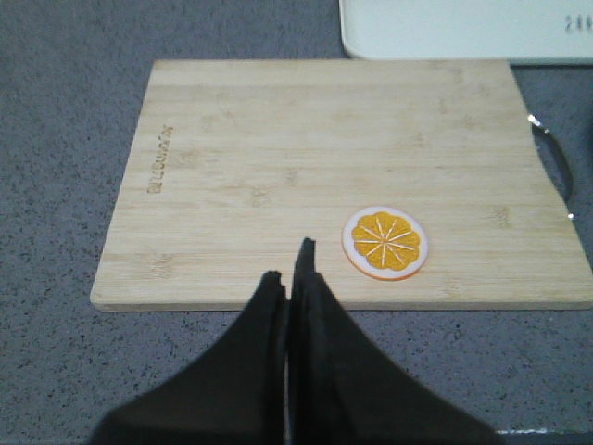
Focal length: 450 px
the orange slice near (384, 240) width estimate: 5.7 cm
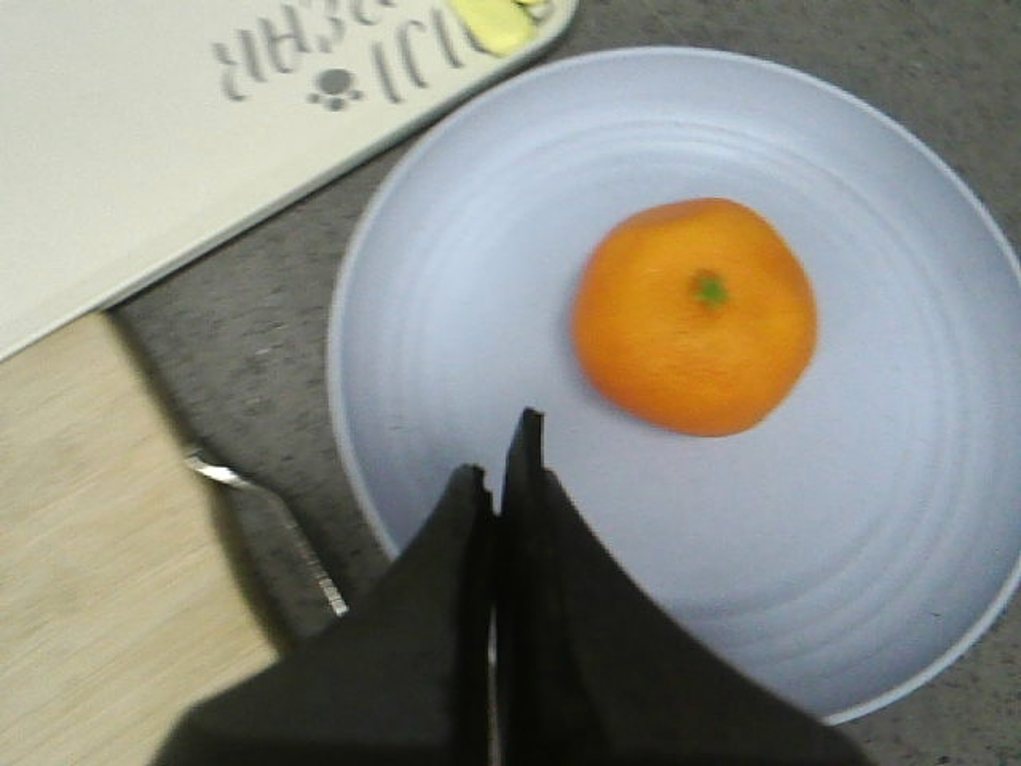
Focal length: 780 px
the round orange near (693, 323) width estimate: 6.9 cm
